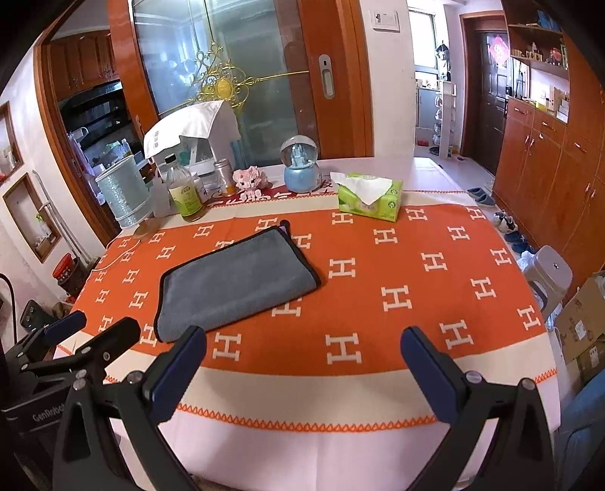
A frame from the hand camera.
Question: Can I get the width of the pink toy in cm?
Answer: 9

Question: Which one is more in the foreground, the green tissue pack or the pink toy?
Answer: green tissue pack

